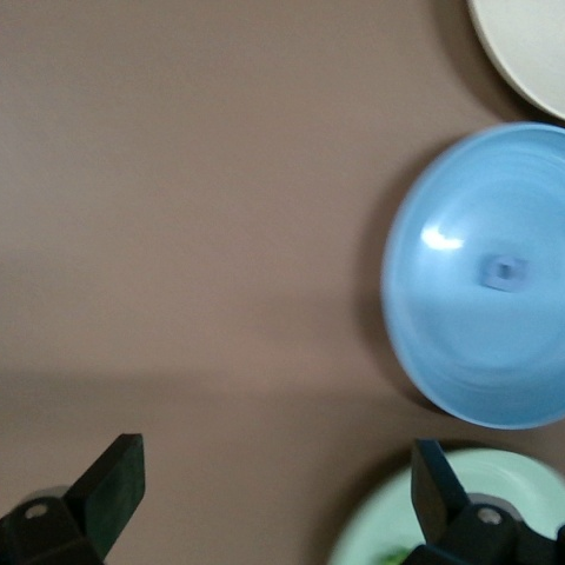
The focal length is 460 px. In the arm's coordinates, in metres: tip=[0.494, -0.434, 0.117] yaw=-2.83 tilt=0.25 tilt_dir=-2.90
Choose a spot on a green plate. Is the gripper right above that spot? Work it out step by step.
Green plate: pixel (383, 530)
Spot straight below the gripper: (242, 368)
Gap right in the picture: about 0.092 m
Gap up in the picture: about -0.121 m
Picture right, in the arm's axes = (cos(yaw), sin(yaw)) = (cos(-2.83), sin(-2.83)) = (-0.952, -0.307)
Picture up, in the arm's axes = (-sin(yaw), cos(yaw)) = (0.307, -0.952)
Move = gap right * picture right + gap up * picture up = 0.092 * (-0.952, -0.307) + (-0.121) * (0.307, -0.952) = (-0.125, 0.087) m
Target = tip + move = (0.494, -0.434) + (-0.125, 0.087) = (0.369, -0.347) m
Distance to move = sqrt((-0.125)^2 + 0.087^2) = 0.152 m
Lined up (within 0.02 m)? 0.152 >= 0.02, so no
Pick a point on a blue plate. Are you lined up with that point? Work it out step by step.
Blue plate: pixel (519, 267)
Spot straight below the gripper: (242, 368)
Gap right in the picture: about 0.196 m
Gap up in the picture: about 0.057 m
Picture right, in the arm's axes = (cos(yaw), sin(yaw)) = (cos(-2.83), sin(-2.83)) = (-0.952, -0.307)
Picture up, in the arm's axes = (-sin(yaw), cos(yaw)) = (0.307, -0.952)
Move = gap right * picture right + gap up * picture up = 0.196 * (-0.952, -0.307) + 0.057 * (0.307, -0.952) = (-0.169, -0.114) m
Target = tip + move = (0.494, -0.434) + (-0.169, -0.114) = (0.325, -0.548) m
Distance to move = sqrt((-0.169)^2 + (-0.114)^2) = 0.204 m
Lined up (within 0.02 m)? 0.204 >= 0.02, so no
